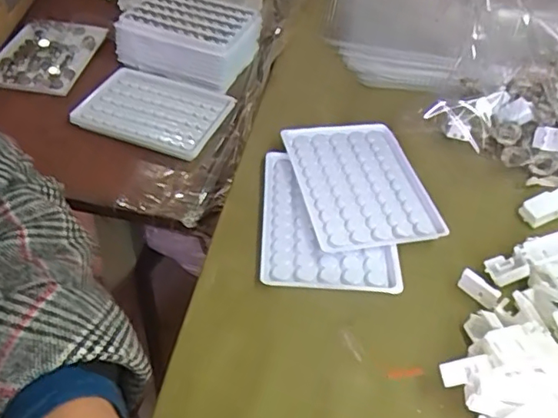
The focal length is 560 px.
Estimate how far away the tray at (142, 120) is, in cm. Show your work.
Endpoints: (69, 121), (236, 100)
Physical span ~ 16.2 cm
Apparent span = sqrt((236 - 69)**2 + (121 - 100)**2) = 168 px
Distance from the camera = focal length * physical span / apparent span = 560 * 16.2 / 168 = 54.0 cm
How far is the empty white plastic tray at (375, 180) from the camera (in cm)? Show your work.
Endpoints: (281, 131), (448, 234)
Physical span ~ 15.0 cm
Apparent span = sqrt((448 - 281)**2 + (234 - 131)**2) = 196 px
Distance from the camera = focal length * physical span / apparent span = 560 * 15.0 / 196 = 42.9 cm
